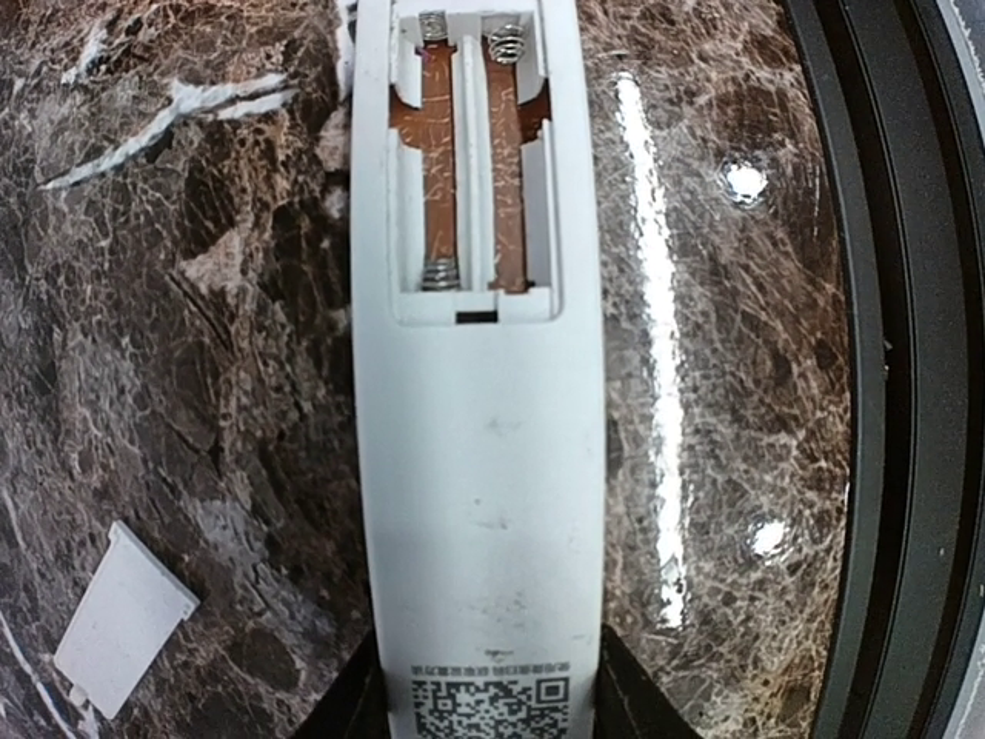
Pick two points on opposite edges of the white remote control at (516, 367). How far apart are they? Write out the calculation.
True size: about 3.5 cm
Opposite edges: (354, 371), (604, 366)
Size in pixels = sqrt((604 - 354)^2 + (371 - 366)^2) = 250 px
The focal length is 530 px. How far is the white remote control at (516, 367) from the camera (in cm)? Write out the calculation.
Depth = focal length * true size / size in pixels = 530 * 3.5 / 250 = 7.4 cm
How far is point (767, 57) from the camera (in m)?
0.09
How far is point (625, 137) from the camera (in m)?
0.09
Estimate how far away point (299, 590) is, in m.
0.10
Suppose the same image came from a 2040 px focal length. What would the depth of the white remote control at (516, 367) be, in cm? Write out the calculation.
Depth = focal length * true size / size in pixels = 2040 * 3.5 / 250 = 28.6 cm
